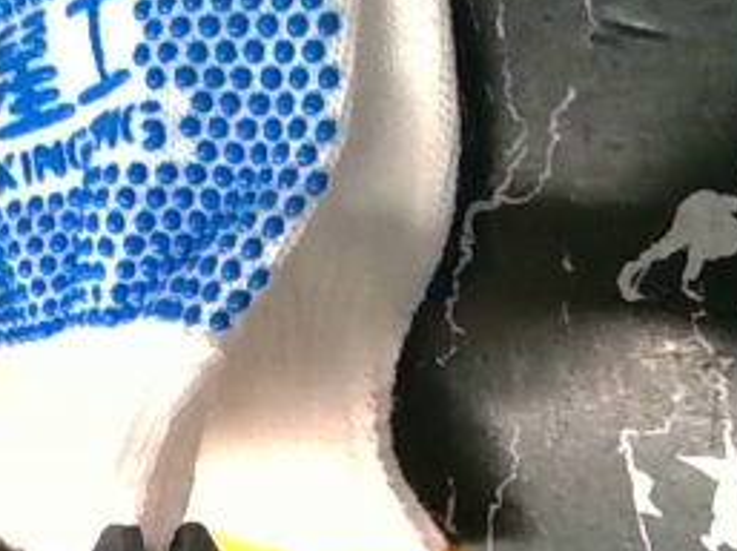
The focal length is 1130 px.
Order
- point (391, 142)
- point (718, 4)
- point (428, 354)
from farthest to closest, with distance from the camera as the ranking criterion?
point (428, 354), point (391, 142), point (718, 4)

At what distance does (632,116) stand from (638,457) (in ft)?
0.163

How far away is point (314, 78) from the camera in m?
0.164

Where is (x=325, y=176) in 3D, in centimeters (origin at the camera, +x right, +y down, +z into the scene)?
(-0.6, -1.4, 16.2)

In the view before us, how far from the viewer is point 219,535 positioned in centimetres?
20.4

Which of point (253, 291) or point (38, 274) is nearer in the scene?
point (253, 291)

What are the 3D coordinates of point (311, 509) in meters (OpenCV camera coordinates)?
(-0.010, 0.040, 0.189)

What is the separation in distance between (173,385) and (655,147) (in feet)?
0.236

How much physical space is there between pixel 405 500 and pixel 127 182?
6.8 cm

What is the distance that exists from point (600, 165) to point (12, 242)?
9.4 centimetres

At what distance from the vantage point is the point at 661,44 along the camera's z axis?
15.4 centimetres

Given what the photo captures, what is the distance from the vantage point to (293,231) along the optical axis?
16.1cm

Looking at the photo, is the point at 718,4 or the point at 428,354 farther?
the point at 428,354

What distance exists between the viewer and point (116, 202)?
6.76 inches

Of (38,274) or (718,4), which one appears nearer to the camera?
(718,4)

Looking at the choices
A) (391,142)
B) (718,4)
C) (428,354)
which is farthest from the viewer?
(428,354)

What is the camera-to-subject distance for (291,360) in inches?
7.03

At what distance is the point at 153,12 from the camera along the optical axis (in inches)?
6.85

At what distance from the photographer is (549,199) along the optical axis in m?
0.169

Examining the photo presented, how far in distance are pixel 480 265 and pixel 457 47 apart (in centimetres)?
3.3

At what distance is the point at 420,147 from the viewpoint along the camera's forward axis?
0.169m

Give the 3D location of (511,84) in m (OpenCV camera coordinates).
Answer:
(0.019, -0.026, 0.168)

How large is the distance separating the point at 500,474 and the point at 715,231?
0.055 metres
